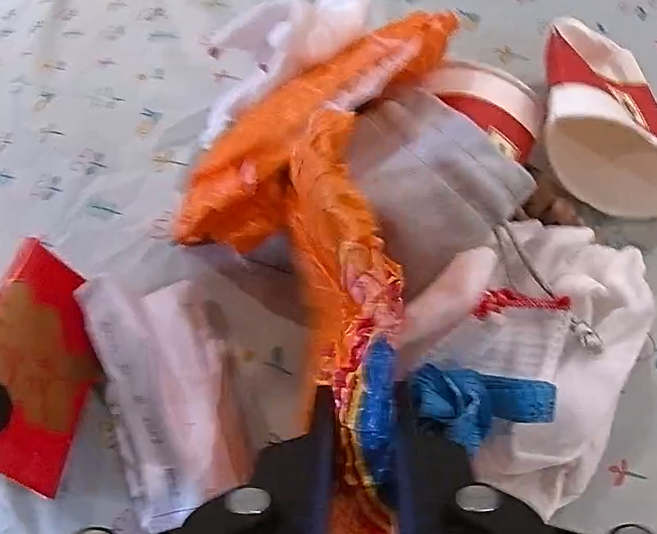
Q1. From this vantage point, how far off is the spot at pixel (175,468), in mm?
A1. Maybe 159 mm.

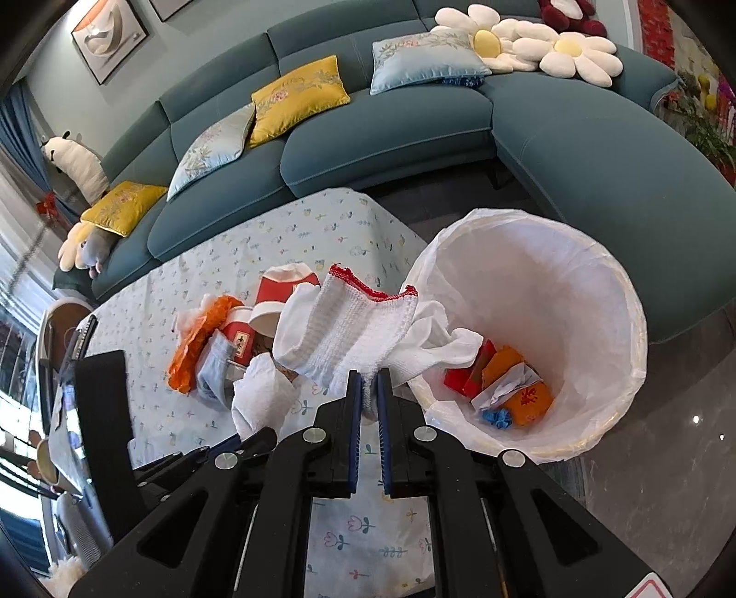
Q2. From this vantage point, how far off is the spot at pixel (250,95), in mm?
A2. Maybe 984 mm.

